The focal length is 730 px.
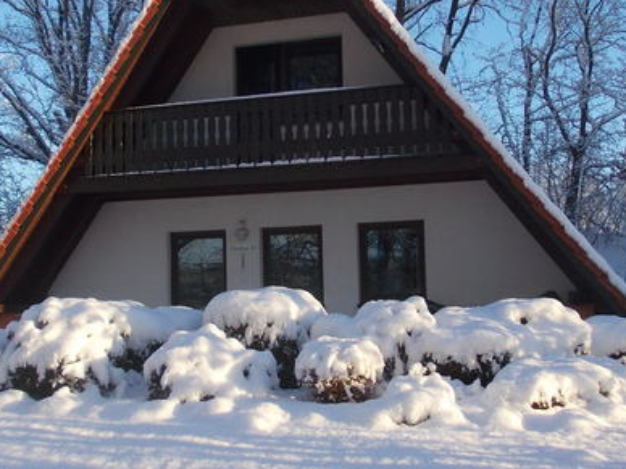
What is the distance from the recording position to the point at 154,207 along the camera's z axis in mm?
12432

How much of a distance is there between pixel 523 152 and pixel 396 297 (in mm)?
13969

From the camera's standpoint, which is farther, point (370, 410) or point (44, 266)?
point (44, 266)

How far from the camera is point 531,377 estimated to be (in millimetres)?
6538

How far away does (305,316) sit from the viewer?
8.45 meters

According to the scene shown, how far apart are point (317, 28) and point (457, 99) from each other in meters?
3.57

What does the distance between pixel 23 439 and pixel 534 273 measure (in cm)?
760

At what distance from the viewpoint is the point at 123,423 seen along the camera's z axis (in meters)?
6.65

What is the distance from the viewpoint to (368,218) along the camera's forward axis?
11.6m

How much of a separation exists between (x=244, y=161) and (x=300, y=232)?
169 centimetres

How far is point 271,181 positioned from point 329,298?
2240 millimetres

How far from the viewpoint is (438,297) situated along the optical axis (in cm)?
1128

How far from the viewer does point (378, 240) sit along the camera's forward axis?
38.5ft

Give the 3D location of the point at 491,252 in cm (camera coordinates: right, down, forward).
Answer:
(273, 27, 1116)

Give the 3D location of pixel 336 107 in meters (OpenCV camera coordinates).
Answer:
(0.34, -1.86, 10.64)

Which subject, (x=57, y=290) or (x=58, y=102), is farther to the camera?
(x=58, y=102)

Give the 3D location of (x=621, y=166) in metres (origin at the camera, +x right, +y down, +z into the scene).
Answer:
(9.10, -2.00, 21.45)

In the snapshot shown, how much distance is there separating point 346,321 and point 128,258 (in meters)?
5.54

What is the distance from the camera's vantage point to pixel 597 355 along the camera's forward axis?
7.80 meters

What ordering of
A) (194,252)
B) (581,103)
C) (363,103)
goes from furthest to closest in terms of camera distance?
(581,103) → (194,252) → (363,103)

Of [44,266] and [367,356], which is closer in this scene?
[367,356]

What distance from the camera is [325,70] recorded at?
1242 cm

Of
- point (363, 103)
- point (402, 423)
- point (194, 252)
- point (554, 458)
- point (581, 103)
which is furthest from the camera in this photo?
point (581, 103)
